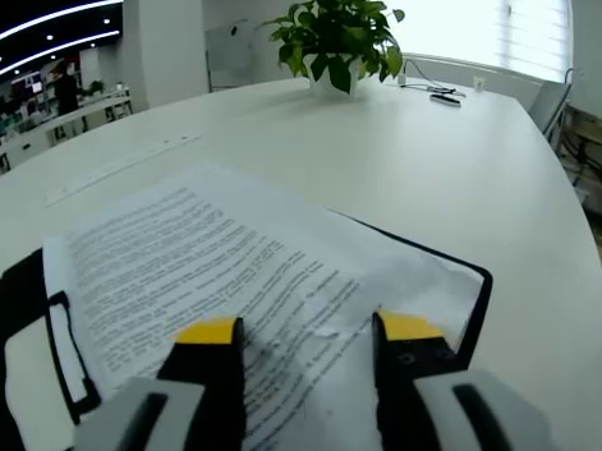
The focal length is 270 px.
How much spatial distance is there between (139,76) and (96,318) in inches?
108.33

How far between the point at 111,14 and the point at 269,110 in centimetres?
627.6

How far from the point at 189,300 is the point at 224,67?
136.49 inches

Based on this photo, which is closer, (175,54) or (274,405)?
(274,405)

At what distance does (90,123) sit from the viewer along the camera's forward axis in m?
3.16

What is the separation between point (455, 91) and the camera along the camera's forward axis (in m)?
0.94

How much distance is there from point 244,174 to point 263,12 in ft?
9.83

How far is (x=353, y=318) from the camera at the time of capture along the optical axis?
12.4cm

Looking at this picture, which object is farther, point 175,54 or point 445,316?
point 175,54

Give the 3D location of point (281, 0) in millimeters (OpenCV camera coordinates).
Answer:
(-218, -2307, 2066)

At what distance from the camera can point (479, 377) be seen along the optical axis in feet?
0.17

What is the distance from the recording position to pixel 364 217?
21.2 centimetres

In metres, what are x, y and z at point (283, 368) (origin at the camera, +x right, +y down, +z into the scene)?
(-0.008, 0.063, 0.105)

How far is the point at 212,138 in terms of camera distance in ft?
1.35

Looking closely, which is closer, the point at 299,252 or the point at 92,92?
the point at 299,252

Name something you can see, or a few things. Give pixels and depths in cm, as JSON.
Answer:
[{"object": "slightly crinkled page", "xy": [214, 259], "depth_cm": 16.6}]

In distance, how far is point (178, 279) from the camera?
0.497 feet

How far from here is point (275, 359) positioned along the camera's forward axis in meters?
0.11
